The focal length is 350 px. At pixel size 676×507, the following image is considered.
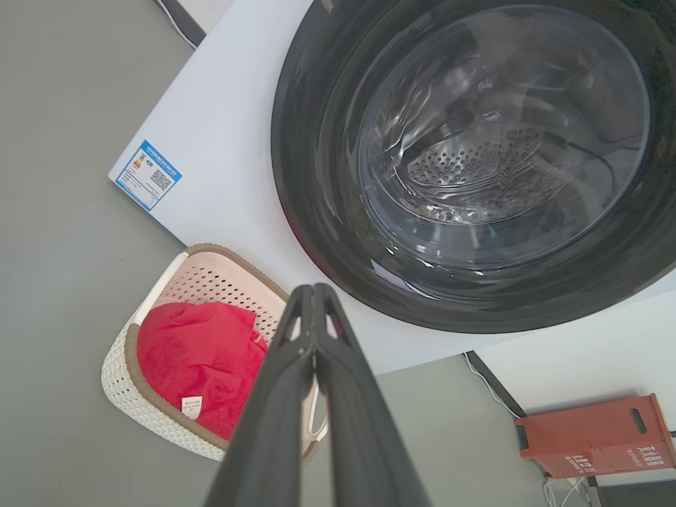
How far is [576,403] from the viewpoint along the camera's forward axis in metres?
1.714

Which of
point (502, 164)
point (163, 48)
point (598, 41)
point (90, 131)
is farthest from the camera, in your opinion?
point (163, 48)

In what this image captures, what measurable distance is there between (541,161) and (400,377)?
759mm

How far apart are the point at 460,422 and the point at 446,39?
4.031 ft

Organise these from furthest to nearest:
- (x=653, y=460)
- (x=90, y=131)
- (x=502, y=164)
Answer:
1. (x=653, y=460)
2. (x=90, y=131)
3. (x=502, y=164)

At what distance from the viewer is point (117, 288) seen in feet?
1.677

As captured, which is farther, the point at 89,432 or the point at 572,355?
the point at 572,355

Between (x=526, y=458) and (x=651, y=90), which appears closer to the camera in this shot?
(x=651, y=90)

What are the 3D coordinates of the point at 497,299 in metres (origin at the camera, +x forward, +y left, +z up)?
(0.498, -0.225, -0.066)

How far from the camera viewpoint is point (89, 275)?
0.489 meters

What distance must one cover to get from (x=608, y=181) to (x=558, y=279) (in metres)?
0.129

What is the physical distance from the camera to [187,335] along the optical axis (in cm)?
47.7

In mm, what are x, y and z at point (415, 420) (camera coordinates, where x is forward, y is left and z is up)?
(976, -220, -478)

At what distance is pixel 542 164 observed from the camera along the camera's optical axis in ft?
1.425

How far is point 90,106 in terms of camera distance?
2.060 ft

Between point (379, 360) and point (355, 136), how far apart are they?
0.451 m

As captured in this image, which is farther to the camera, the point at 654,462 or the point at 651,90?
the point at 654,462

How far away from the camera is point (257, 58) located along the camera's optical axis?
40.4 cm

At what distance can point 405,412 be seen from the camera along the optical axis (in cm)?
95.0

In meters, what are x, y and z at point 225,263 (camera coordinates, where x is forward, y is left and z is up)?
(0.522, 0.172, -0.015)

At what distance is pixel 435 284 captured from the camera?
51.4cm

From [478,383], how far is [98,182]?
62.25 inches

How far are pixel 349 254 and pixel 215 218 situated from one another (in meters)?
0.231
